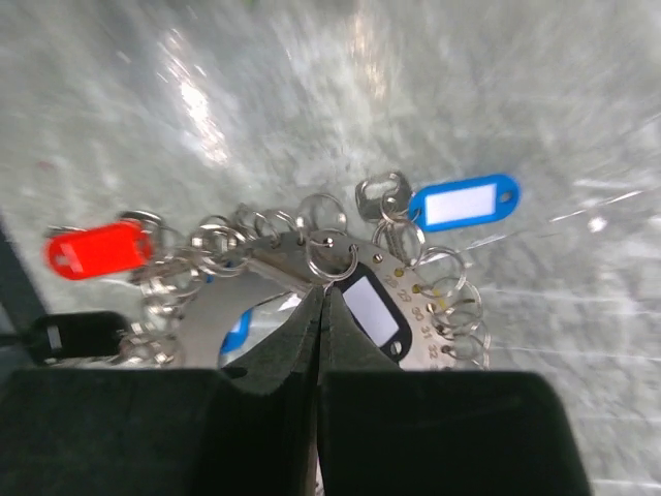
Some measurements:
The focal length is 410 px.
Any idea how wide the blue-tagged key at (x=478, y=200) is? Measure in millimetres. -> 20 mm
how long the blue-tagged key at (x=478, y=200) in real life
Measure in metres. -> 0.049 m
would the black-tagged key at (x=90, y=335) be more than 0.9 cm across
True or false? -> True
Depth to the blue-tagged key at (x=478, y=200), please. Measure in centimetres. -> 18.0 cm
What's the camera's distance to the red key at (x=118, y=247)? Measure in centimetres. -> 17.9 cm
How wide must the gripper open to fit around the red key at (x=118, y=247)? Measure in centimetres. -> 2.1 cm
